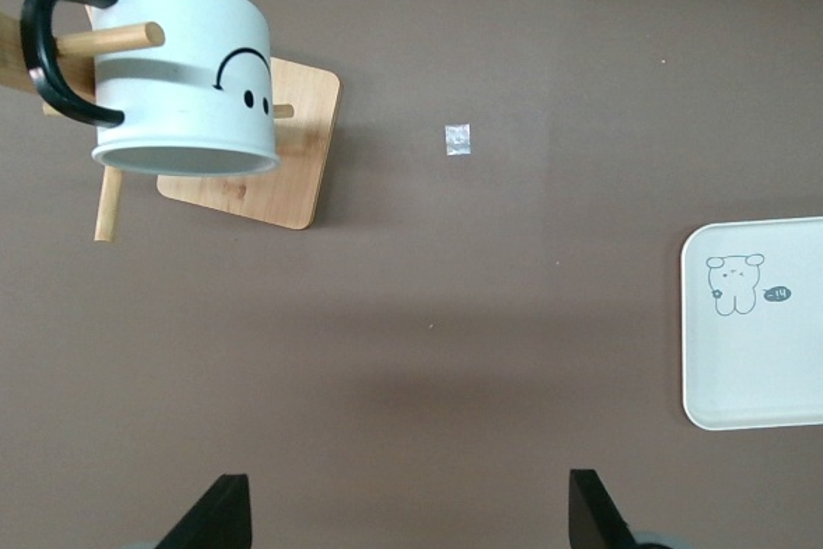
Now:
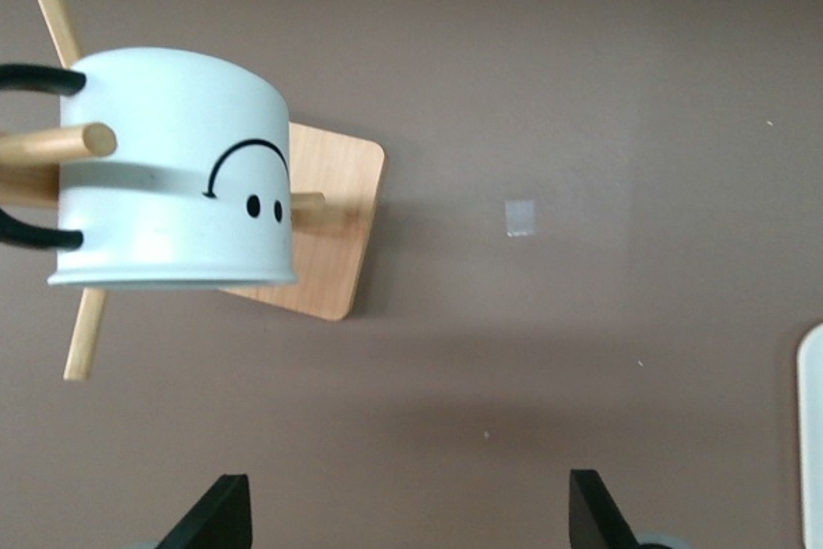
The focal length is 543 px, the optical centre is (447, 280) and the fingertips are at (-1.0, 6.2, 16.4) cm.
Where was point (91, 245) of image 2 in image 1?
[130, 121]
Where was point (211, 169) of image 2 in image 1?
[218, 68]
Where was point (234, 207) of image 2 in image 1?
[235, 98]
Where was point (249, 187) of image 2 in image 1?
[245, 84]
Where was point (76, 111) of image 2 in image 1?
[111, 20]
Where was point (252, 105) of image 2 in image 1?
[246, 22]
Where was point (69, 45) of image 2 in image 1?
out of view
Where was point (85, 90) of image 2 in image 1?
[118, 3]
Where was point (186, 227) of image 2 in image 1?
[202, 109]
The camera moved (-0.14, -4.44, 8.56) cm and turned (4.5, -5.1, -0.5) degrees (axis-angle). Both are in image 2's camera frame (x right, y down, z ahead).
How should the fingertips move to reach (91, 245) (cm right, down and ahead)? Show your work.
Same point in image 1: (130, 121)
Lens distortion: small
Without the rotation = (130, 121) rotated by (-4.5, 5.1, 0.5) degrees = (198, 170)
Shift in x = 198 - 91 = 107 px
Pixels from centre = 198 - 447 = -249 px
Depth = (focal length * move right - pixels from centre * move ahead) / shift = (543 * (-0.14) - (-249) * 8.56) / 107 = (-76.02 - (-2131.44)) / 107 = 2055.42 / 107 = 19.2 cm
Right of the camera = (x - centre x) * depth / focal length = (91 - 447) * 19.2 / 543 = -12.6 cm
Down from the camera = (y - centre y) * depth / focal length = (245 - 280) * 19.2 / 543 = -1.2 cm
Offset = (right, down, depth) - fingertips = (-12.6, -1.2, 19.2) - (-1.0, 6.2, 16.4) = (-11.6, -7.4, 2.8) cm
Between the fingers? no
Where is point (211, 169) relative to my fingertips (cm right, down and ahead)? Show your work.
Same point in image 1: (218, 68)
Lens distortion: small
Without the rotation = (218, 68) rotated by (-4.5, 5.1, 0.5) degrees = (280, 120)
Shift in x = 280 - 211 = 69 px
Pixels from centre = 280 - 447 = -167 px
Depth = (focal length * move right - pixels from centre * move ahead) / shift = (543 * (-0.14) - (-167) * 8.56) / 69 = (-76.02 - (-1429.52)) / 69 = 1353.5 / 69 = 19.6 cm
Right of the camera = (x - centre x) * depth / focal length = (211 - 447) * 19.6 / 543 = -8.5 cm
Down from the camera = (y - centre y) * depth / focal length = (169 - 280) * 19.6 / 543 = -4.0 cm
Offset = (right, down, depth) - fingertips = (-8.5, -4.0, 19.6) - (-1.0, 6.2, 16.4) = (-7.5, -10.2, 3.2) cm
Between the fingers? no
